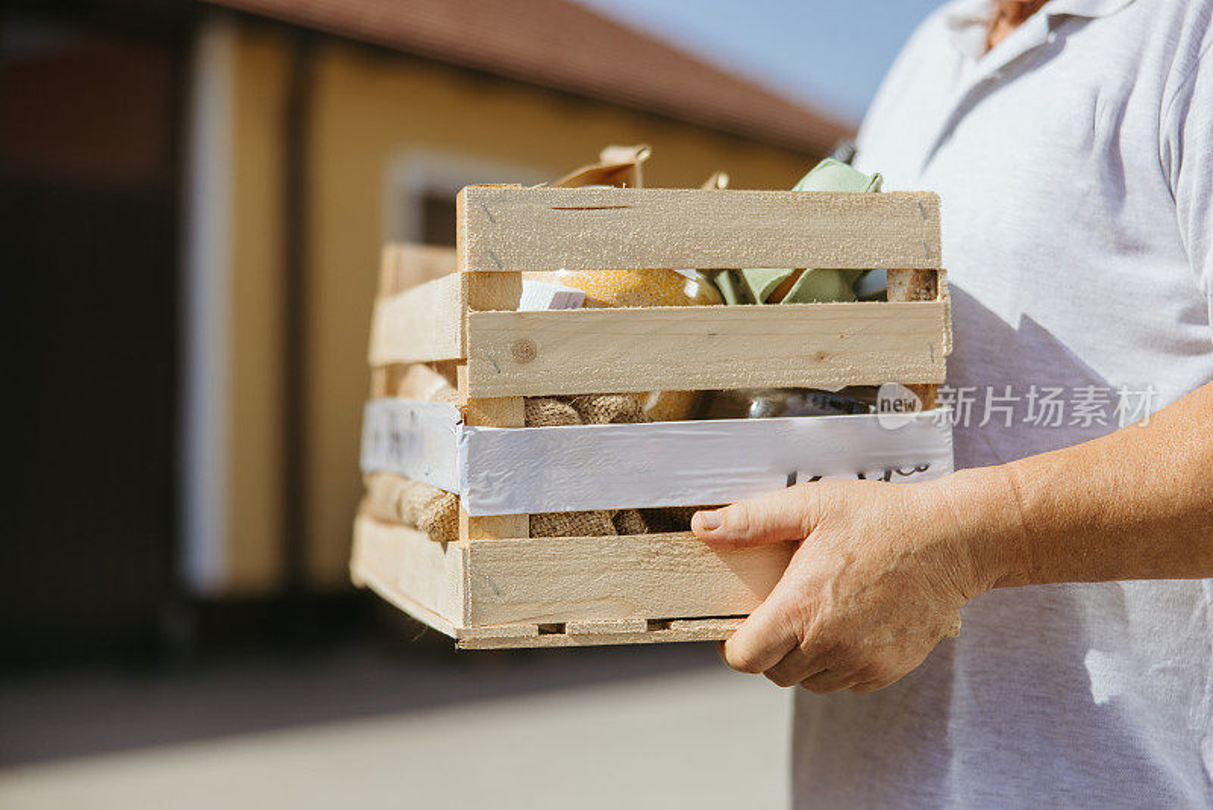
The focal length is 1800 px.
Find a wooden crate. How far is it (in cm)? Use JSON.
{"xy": [633, 360], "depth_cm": 103.4}
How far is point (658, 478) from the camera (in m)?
1.041
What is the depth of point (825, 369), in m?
1.056
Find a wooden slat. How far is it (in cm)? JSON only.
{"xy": [704, 346], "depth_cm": 104.0}
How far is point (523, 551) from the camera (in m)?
1.025
